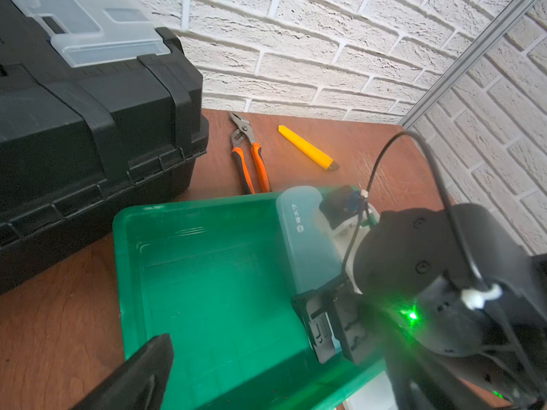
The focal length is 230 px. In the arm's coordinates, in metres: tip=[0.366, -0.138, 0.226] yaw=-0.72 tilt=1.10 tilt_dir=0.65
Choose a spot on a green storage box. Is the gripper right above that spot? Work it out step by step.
Green storage box: at (207, 288)
Where the gripper would land: (212, 364)
Error right in the picture ≈ -0.020 m
Error up in the picture ≈ 0.077 m
Picture right, in the arm's axes = (cos(yaw), sin(yaw)) = (cos(-0.72), sin(-0.72)) = (0.752, -0.659)
Picture up, in the arm's axes = (-sin(yaw), cos(yaw)) = (0.659, 0.752)
Move = error right * picture right + error up * picture up = -0.020 * (0.752, -0.659) + 0.077 * (0.659, 0.752) = (0.036, 0.071) m
New position = tip + move = (0.366, -0.138) + (0.036, 0.071) = (0.402, -0.067) m
Distance to move = sqrt(0.036^2 + 0.071^2) = 0.080 m
Lined up (within 0.02 m)? 0.080 >= 0.02, so no
